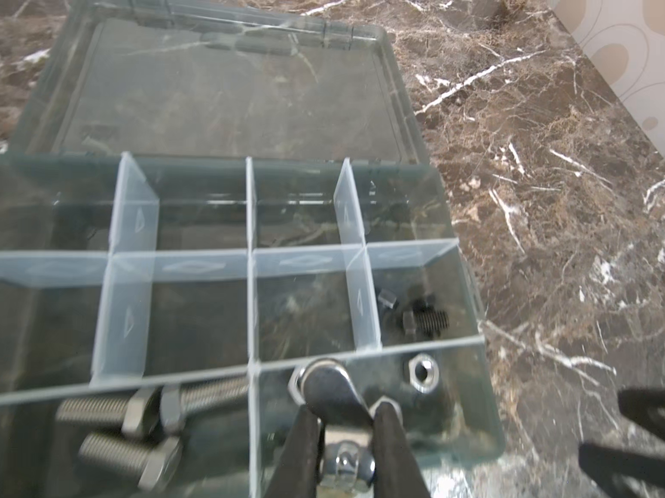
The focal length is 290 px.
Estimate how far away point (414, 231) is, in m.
0.27
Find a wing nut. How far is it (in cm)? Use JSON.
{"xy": [330, 389], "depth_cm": 8.8}
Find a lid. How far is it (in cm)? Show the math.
Position in the image: (225, 89)
Edge pixels: (41, 75), (403, 84)
Apparent size = √((403 - 41)² + (84 - 75)²) = 362 px
Real size ≈ 32.4 cm
Distance from the camera = focal length × real size / apparent size = 290 × 32.4 / 362 = 26.0 cm
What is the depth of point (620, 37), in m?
0.45
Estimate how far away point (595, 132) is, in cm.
37.5
